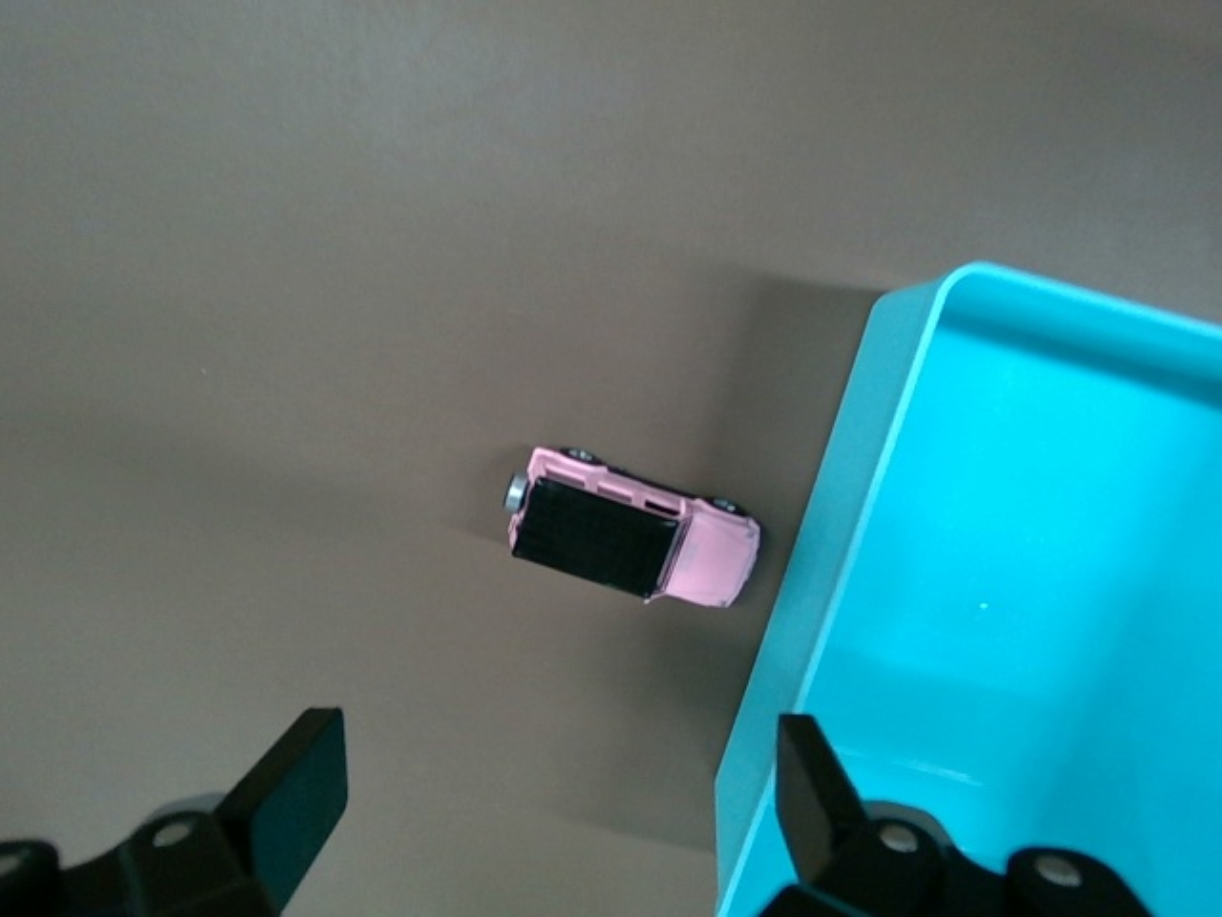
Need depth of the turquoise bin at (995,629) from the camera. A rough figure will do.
40 centimetres
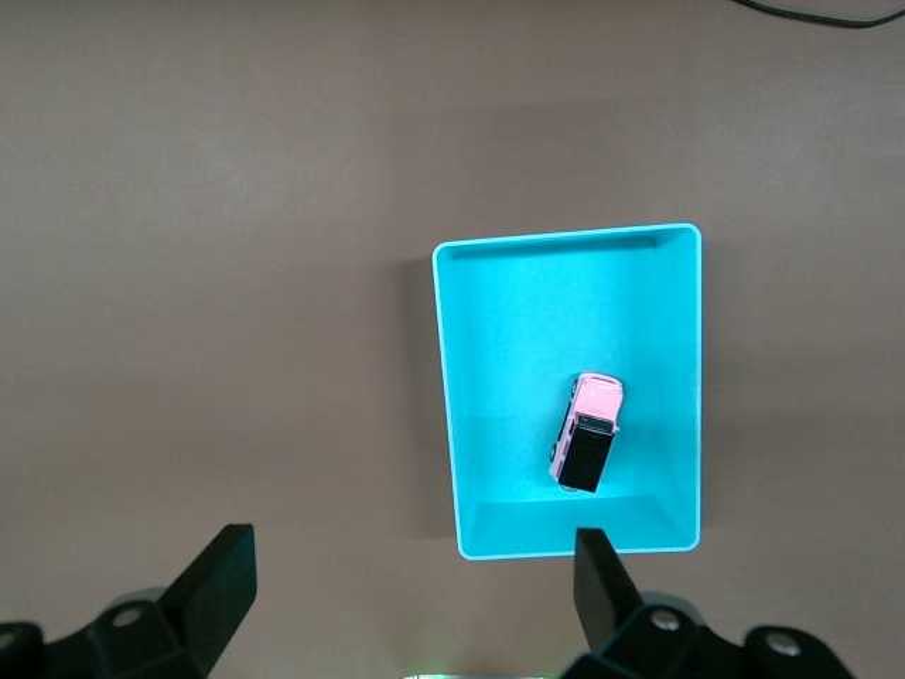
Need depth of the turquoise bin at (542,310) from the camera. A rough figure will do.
60 centimetres
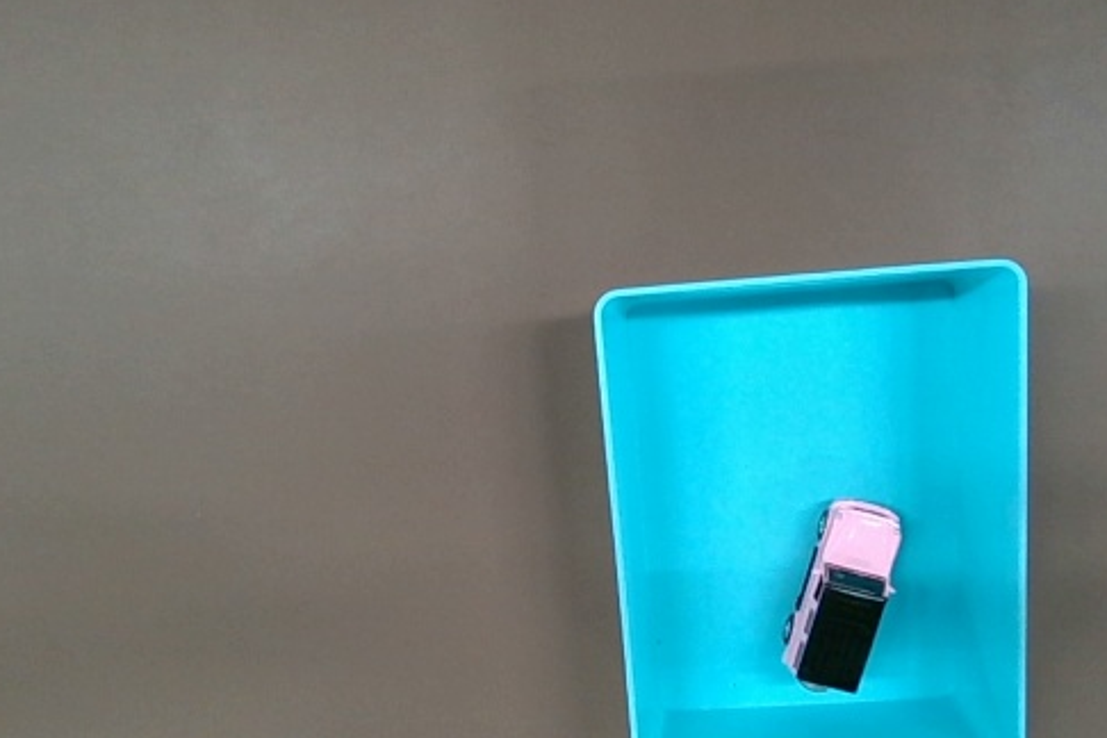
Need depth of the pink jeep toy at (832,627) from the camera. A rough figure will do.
57 centimetres
